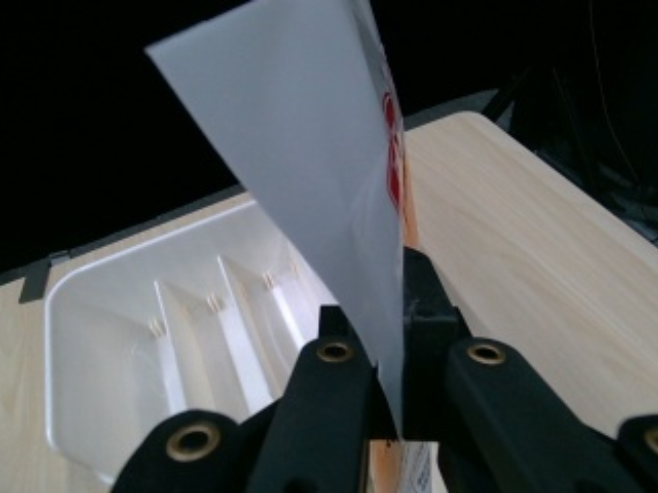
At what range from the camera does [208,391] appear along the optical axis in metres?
0.327

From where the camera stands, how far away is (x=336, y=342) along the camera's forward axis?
0.076m

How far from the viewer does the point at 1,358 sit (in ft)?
1.274

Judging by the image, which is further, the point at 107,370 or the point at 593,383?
the point at 107,370

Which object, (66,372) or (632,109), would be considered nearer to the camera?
(66,372)

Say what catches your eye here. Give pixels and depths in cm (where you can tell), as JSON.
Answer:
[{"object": "pouch", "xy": [336, 185]}, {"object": "tray", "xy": [89, 339], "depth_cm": 32.1}]

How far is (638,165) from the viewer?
118.2 centimetres

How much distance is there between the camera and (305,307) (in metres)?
0.378

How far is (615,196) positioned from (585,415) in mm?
1213

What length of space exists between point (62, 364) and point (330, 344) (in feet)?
0.875

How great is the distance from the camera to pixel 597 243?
1.257 feet

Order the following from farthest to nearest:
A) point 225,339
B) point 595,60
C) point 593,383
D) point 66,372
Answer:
point 595,60
point 225,339
point 593,383
point 66,372

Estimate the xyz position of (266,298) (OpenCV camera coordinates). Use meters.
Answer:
(-0.053, 0.045, 0.385)

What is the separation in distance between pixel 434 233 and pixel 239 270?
182mm

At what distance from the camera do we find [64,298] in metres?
0.307

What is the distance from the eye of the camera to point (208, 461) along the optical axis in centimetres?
5.4

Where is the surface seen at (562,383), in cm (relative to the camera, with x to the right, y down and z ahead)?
(16.4, 9.6, 30.9)

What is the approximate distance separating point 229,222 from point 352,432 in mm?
291
